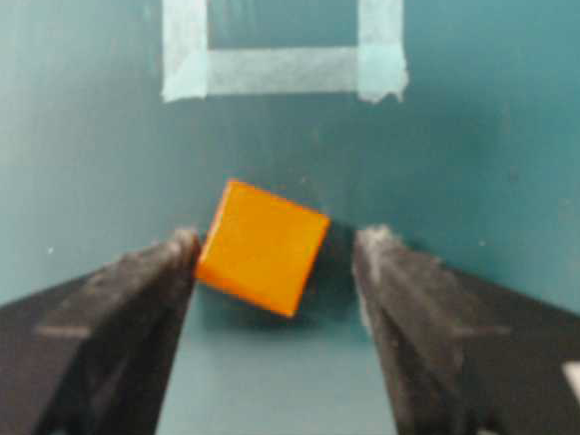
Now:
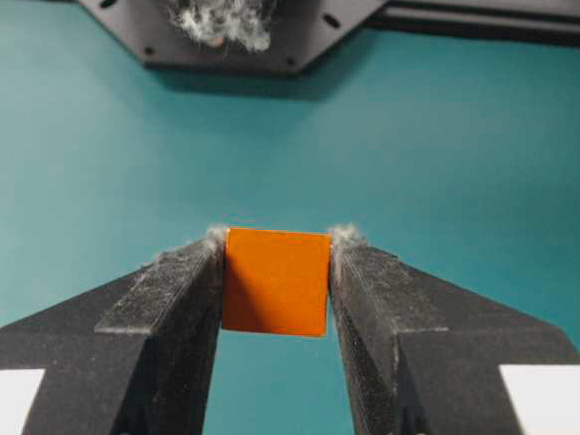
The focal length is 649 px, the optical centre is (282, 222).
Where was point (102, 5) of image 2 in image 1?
out of view
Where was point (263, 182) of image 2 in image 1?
out of view
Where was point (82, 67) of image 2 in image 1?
out of view
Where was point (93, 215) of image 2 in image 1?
out of view
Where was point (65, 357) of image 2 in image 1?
on the gripper
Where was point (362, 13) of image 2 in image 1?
out of view
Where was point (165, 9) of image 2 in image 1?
out of view
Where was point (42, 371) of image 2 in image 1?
on the gripper
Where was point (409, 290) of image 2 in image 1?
on the gripper
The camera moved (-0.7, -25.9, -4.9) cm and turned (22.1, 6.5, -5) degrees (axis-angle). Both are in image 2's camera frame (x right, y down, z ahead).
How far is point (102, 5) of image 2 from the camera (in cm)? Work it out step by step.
Match in image 1: out of view, so can't triangulate
Depth ≈ 34.8 cm
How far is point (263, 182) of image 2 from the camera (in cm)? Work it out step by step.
Match in image 1: out of view, so can't triangulate
Depth ≈ 34.2 cm
